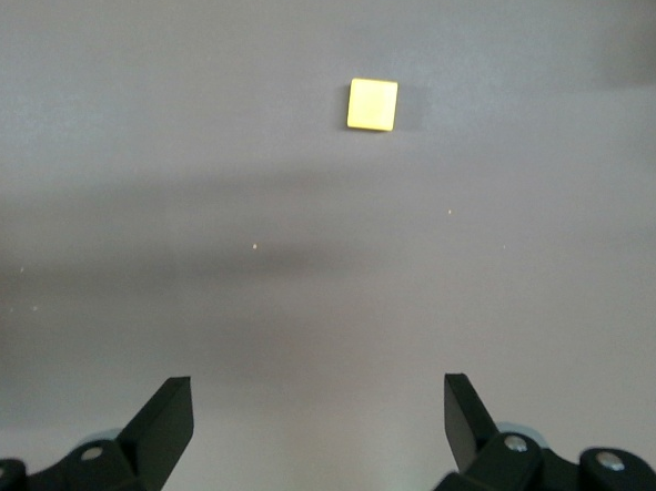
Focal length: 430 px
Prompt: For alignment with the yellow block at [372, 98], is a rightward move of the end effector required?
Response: Yes

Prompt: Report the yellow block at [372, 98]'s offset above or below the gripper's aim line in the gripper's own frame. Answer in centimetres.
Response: You'd move 16.1 centimetres up.

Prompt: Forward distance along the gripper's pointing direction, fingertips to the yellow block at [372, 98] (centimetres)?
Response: Around 31.1 centimetres forward.

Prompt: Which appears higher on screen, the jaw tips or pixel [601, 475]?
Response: The jaw tips are higher in the frame.

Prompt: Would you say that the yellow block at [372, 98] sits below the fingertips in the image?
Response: No.

